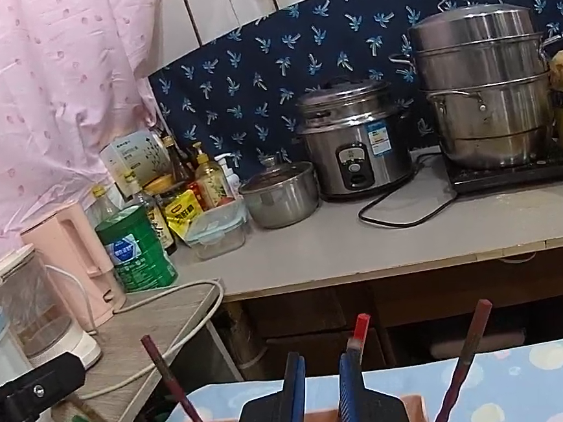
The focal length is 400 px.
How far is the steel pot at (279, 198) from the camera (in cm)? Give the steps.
Physical size ~ 17.7 cm
Edges: (243, 199), (316, 181)
Size in pixels = sqrt((316 - 243)**2 + (199 - 181)**2) = 75 px
Depth = focal length * physical size / size in pixels = 400 * 17.7 / 75 = 94.4 cm
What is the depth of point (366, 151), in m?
0.855
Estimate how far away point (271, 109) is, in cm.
113.9
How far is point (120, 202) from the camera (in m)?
1.058
